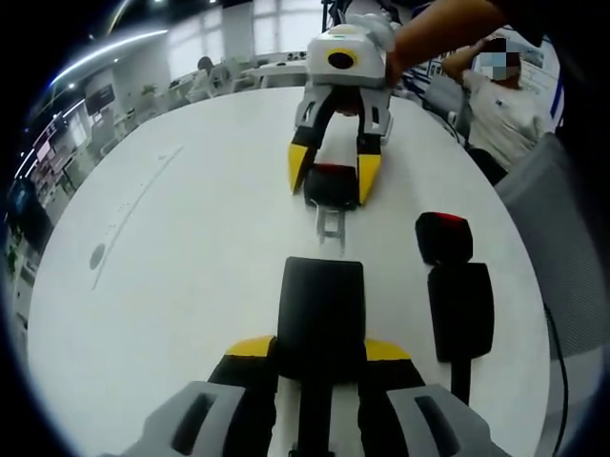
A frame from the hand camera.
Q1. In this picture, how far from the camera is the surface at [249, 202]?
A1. About 19.5 cm

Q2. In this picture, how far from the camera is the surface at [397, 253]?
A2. About 16.5 cm

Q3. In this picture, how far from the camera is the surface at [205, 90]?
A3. About 174.2 cm

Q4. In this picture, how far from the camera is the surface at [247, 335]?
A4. About 12.5 cm

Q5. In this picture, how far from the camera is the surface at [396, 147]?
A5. About 27.7 cm

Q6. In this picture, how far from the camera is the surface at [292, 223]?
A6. About 18.0 cm

